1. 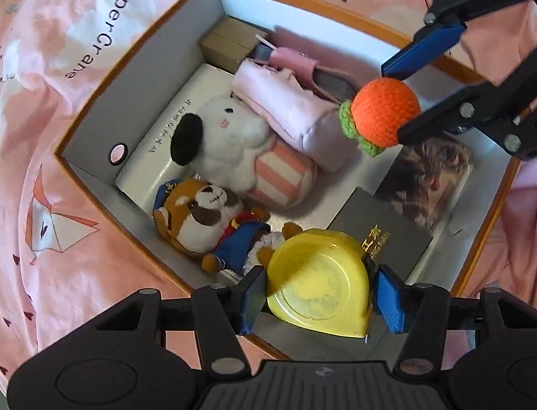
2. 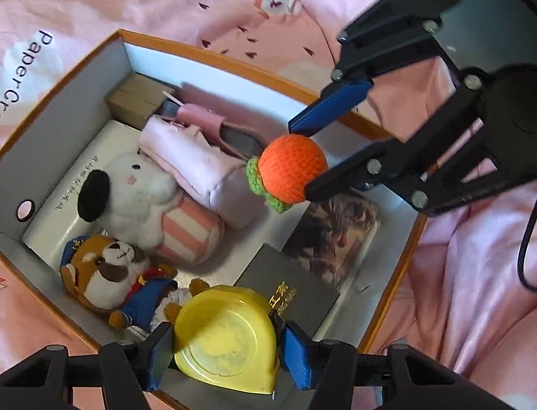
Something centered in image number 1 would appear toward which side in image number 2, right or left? left
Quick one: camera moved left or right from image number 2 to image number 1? left
